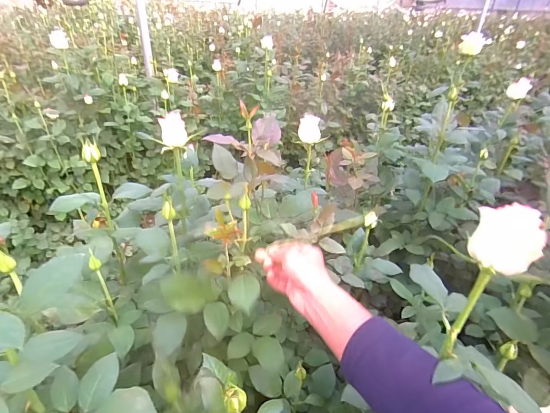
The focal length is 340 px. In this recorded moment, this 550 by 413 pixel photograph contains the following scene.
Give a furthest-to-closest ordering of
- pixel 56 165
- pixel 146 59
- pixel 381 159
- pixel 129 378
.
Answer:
pixel 146 59 → pixel 56 165 → pixel 381 159 → pixel 129 378

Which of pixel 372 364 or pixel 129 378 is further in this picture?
pixel 129 378

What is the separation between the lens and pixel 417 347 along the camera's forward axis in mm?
339

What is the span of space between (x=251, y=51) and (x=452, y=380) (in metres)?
1.660

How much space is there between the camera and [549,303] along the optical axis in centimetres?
60.2

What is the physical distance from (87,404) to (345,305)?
0.298 m

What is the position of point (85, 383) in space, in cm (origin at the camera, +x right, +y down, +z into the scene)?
(-20.7, 19.3, 37.1)

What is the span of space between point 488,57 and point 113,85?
93.33 inches

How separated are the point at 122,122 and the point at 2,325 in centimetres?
129.1

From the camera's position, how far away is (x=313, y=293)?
411 mm

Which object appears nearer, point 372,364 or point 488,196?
point 372,364

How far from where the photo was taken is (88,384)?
37.0 centimetres

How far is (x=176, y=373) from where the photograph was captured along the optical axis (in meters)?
0.472

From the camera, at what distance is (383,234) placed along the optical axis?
3.111 feet

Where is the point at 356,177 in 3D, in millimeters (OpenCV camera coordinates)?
(199, -72, 834)

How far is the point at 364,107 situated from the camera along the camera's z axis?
79.97 inches

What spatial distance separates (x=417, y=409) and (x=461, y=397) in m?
0.039

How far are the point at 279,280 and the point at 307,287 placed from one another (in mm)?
84

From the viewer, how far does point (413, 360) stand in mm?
324

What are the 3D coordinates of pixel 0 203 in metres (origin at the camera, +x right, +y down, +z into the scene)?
(-1.077, -0.013, 1.333)

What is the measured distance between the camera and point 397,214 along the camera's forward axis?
40.56 inches

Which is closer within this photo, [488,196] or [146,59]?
[488,196]

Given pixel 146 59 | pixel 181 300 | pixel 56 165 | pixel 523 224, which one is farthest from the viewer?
pixel 146 59
